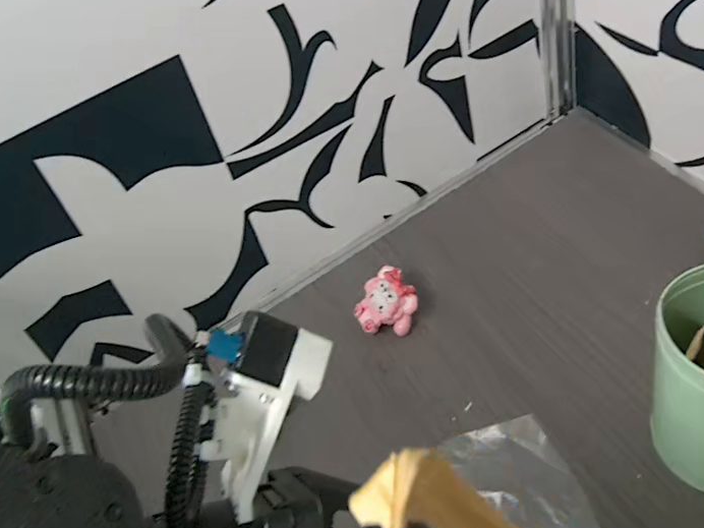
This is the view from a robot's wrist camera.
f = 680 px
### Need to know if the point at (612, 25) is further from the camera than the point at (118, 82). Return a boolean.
True

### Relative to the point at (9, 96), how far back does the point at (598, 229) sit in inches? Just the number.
5.9

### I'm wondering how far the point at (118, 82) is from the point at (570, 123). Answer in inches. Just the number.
22.6

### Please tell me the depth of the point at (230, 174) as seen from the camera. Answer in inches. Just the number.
30.7

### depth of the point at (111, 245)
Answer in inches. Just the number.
29.9

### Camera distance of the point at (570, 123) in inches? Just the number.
35.4

